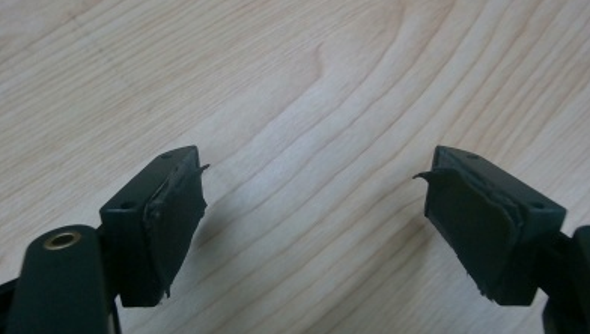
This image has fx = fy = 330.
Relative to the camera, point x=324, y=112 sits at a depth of 128 millimetres.
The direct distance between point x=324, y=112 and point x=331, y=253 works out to 54 millimetres.
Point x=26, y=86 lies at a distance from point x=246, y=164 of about 101 millimetres.
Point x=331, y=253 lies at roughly 104 millimetres from the camera.
